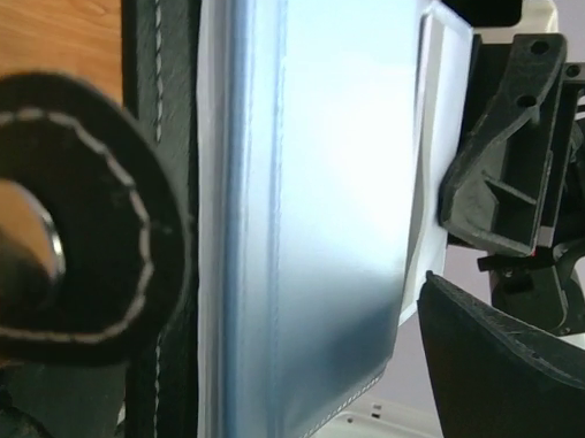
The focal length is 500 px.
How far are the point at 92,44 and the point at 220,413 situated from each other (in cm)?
46.0

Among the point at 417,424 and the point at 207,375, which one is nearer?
the point at 207,375

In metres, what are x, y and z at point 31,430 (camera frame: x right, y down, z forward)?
(-0.043, 0.035, 0.081)

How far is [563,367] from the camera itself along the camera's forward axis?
0.271 feet

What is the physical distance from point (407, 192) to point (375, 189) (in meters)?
0.021

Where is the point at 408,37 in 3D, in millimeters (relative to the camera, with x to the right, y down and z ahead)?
(26, -42, 114)

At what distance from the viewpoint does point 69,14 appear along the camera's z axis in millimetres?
433

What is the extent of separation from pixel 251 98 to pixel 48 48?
1.339 feet

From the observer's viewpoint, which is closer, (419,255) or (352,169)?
(352,169)

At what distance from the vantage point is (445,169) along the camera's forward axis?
17.1cm

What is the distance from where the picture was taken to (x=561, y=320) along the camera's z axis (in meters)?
0.319

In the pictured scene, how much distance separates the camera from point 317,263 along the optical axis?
0.091 m

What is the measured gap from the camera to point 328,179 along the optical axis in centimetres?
9.1

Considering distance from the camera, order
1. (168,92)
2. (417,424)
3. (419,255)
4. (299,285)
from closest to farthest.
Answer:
(168,92), (299,285), (419,255), (417,424)

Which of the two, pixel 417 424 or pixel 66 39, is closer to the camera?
pixel 66 39

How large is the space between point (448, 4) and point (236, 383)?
0.809 feet

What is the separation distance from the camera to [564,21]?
64.5cm

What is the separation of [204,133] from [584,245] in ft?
1.005

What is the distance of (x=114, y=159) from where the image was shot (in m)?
0.051

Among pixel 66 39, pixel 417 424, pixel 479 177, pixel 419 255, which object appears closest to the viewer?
pixel 419 255

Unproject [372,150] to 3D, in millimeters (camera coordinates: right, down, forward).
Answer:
(17, -14, 105)

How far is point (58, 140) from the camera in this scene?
0.167ft

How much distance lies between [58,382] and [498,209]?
0.625 ft
